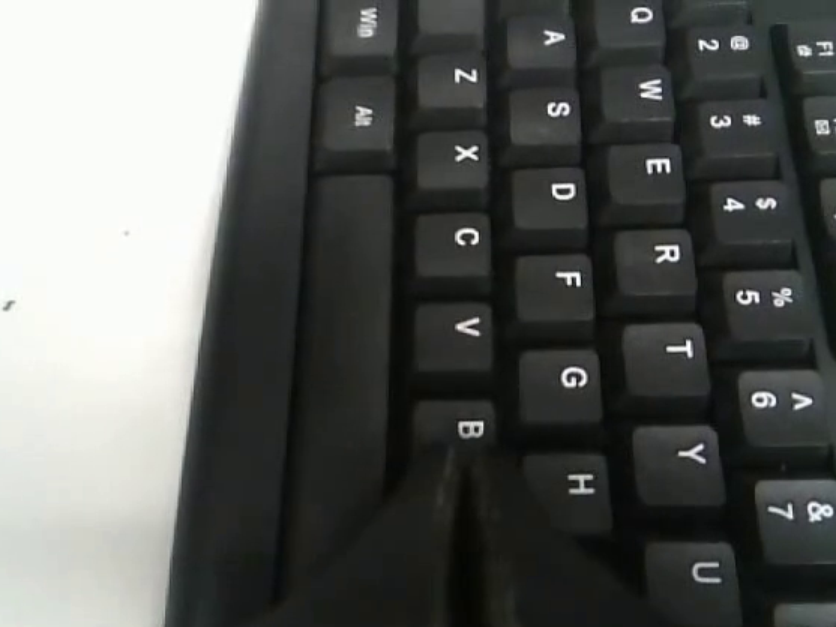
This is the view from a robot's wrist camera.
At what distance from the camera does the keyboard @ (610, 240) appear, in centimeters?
14.2 centimeters.
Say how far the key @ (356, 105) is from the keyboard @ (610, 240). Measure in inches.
2.4 inches.
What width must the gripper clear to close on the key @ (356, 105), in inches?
0.6 inches.
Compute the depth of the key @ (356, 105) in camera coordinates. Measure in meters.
0.155 meters.
